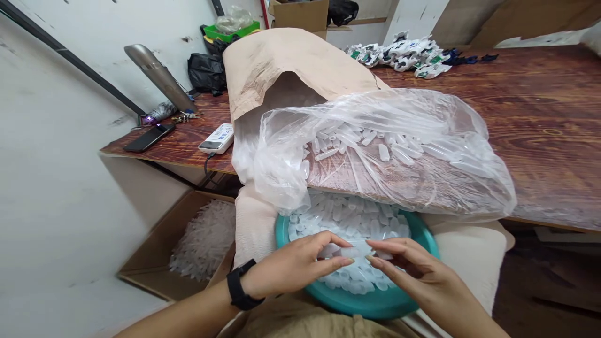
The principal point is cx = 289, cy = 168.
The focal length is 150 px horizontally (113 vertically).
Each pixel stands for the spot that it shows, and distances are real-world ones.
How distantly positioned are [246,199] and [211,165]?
16.1 cm

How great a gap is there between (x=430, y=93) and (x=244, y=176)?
445 millimetres

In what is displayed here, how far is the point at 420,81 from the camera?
1.928ft

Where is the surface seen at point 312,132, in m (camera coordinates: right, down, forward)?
(0.044, -0.090, 0.282)

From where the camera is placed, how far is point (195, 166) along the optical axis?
15.33 inches

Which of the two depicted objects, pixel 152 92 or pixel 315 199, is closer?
pixel 315 199

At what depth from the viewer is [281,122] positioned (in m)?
0.309

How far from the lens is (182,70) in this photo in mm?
667

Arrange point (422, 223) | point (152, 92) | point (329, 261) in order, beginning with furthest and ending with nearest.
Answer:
point (152, 92)
point (422, 223)
point (329, 261)

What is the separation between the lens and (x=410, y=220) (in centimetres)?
31.9

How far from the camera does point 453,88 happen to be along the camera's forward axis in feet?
1.719

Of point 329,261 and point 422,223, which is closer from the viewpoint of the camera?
point 329,261

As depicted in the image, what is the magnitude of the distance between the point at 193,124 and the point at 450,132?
0.761 metres

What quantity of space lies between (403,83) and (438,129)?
46.2cm

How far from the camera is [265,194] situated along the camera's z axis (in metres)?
0.276

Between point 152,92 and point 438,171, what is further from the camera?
point 152,92

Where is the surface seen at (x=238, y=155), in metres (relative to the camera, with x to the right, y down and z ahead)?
(-0.112, -0.038, 0.326)

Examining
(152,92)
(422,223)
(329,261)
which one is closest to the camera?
(329,261)

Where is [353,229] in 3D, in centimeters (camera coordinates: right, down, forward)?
(15.1, 19.1, 34.6)

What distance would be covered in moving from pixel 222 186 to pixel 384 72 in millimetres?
1276

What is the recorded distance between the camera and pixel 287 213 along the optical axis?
1.048 ft

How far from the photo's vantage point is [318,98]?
1.225ft

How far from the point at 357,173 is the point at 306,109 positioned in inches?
8.02
